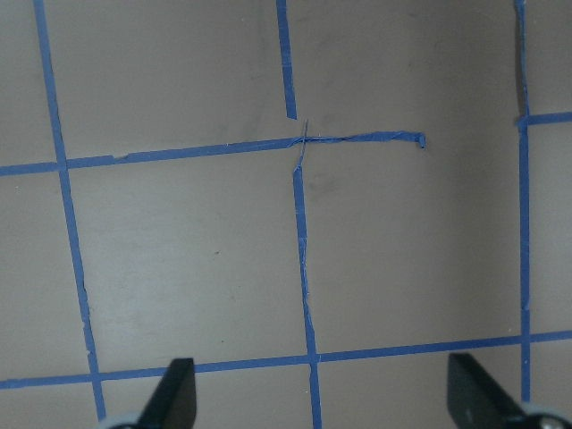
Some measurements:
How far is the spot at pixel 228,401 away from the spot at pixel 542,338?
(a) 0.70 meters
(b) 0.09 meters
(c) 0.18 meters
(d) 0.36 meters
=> d
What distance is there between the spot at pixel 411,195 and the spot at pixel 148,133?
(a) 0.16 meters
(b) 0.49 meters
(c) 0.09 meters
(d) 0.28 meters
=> d
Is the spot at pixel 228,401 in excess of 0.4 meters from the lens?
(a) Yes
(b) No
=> a
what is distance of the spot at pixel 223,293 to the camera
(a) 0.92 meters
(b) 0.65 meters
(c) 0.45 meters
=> c
